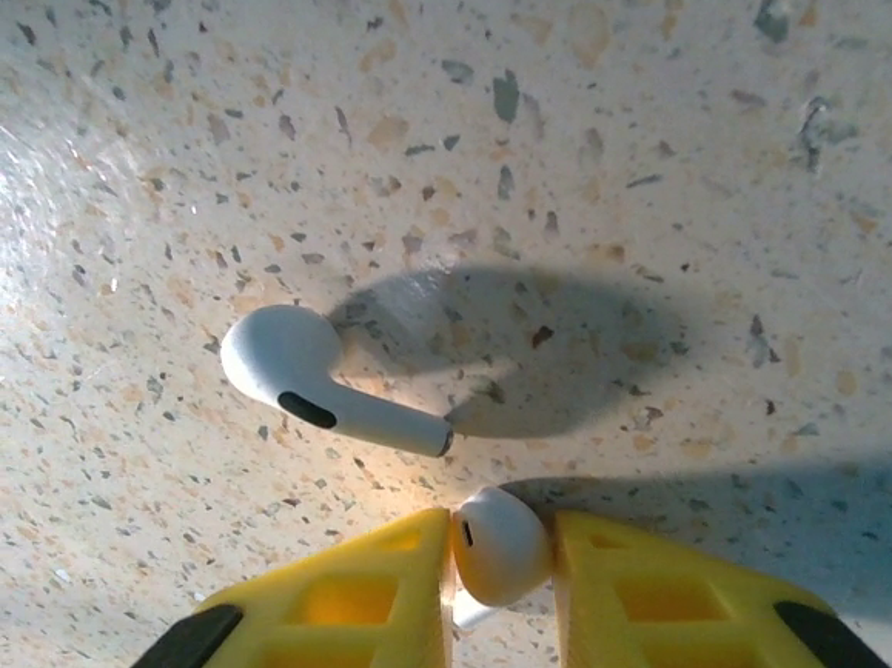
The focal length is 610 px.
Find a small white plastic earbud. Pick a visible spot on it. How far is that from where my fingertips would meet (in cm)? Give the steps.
Where the fingertips would meet: pixel (504, 540), depth ~ 9.3 cm
Small white plastic earbud: pixel (501, 548), depth ~ 8.4 cm
Ahead = object depth - fingertip depth = 8.4 - 9.3 = -0.9 cm
Right of the fingertips ~ -0.1 cm
Down from the fingertips ~ -0.2 cm
Total distance = sqrt(ahead**2 + right**2 + down**2) = sqrt((-0.9)**2 + (-0.1)**2 + (-0.2)**2) = 0.9 cm
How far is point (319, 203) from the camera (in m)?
0.077
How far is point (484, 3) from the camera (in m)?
0.061
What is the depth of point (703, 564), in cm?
7.2
